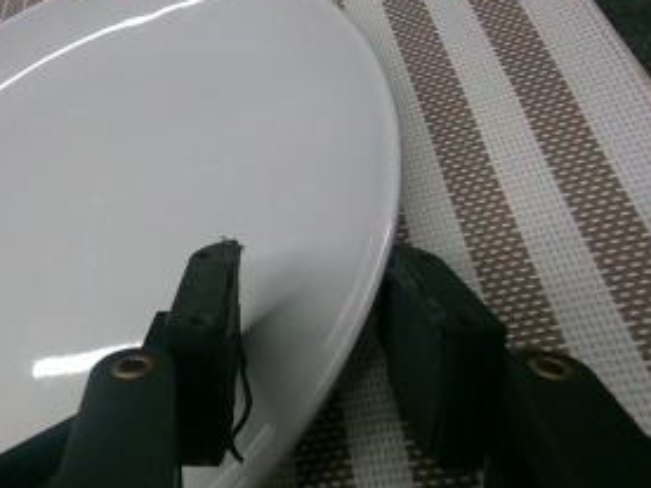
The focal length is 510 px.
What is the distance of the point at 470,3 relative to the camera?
6.16 inches

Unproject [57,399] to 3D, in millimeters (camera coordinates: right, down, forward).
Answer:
(-59, 34, 106)

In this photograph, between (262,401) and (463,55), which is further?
(463,55)

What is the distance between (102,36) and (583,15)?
0.16 metres

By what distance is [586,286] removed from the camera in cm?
11.0

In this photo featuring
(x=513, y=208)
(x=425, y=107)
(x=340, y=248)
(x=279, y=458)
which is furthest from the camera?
(x=425, y=107)

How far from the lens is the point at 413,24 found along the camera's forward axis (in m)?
0.16

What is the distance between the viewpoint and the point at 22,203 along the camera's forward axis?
0.16 meters

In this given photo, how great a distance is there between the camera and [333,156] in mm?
113

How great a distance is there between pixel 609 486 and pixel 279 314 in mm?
58

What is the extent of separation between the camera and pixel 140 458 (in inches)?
1.99

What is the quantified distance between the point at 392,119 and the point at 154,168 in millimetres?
81

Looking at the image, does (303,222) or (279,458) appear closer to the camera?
(279,458)

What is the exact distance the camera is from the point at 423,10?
0.525ft

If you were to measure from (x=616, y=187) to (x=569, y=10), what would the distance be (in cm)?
5.7

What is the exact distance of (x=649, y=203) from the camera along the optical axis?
115 millimetres

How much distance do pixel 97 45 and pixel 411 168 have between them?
0.13 m

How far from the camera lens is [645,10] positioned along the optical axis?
0.94m

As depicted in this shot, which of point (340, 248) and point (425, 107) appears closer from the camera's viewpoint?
point (340, 248)

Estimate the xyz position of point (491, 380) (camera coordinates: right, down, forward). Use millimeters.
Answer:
(22, 18, 72)

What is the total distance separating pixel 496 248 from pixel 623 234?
0.03 meters

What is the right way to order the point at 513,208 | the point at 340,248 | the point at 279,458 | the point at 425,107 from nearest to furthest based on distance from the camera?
1. the point at 279,458
2. the point at 340,248
3. the point at 513,208
4. the point at 425,107

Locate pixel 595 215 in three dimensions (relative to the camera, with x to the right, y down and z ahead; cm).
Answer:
(5.7, -0.6, 11.7)
